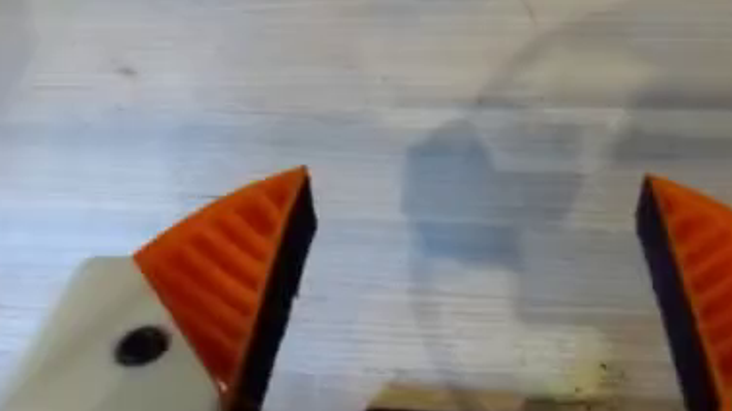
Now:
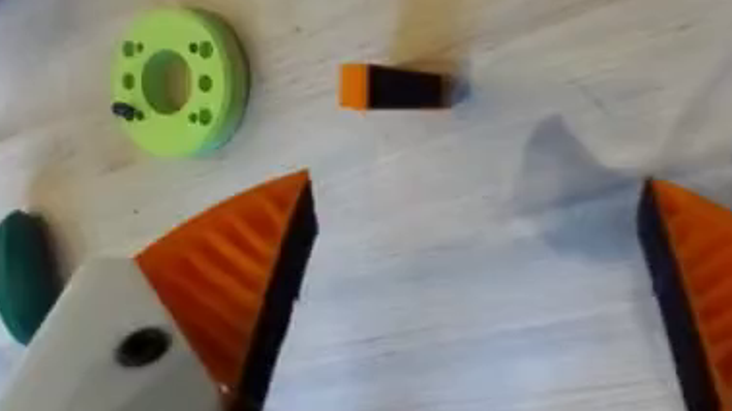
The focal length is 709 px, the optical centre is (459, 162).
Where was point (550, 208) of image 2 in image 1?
[454, 106]
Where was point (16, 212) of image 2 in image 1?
out of view
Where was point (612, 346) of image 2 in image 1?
[473, 256]
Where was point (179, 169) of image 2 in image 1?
out of view
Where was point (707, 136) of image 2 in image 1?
[625, 74]
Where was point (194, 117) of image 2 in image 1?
out of view
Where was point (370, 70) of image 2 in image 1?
out of view
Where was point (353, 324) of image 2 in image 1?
[196, 176]
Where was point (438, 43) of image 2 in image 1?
out of view
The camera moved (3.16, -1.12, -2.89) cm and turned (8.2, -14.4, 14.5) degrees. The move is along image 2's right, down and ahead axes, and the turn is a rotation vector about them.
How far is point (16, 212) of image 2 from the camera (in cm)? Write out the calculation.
Same point in image 1: out of view, so can't triangulate
Depth by eye ≈ 47.5 cm
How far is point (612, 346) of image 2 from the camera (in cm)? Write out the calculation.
Same point in image 1: (473, 256)
Lens distortion: small
With the camera's turn undone = (473, 256) rotated by (-8.2, 14.4, -14.5) degrees = (696, 337)
Parallax in x = 696 − 612 = 84 px
Pixels from centre = 696 − 459 = 237 px
Depth = (focal length × move right − pixels from centre × move ahead) / parallax = (709 × 3.16 − 237 × (-2.89)) / 84 = (2240.44 − (-684.93)) / 84 = 2925.37 / 84 = 34.8 cm
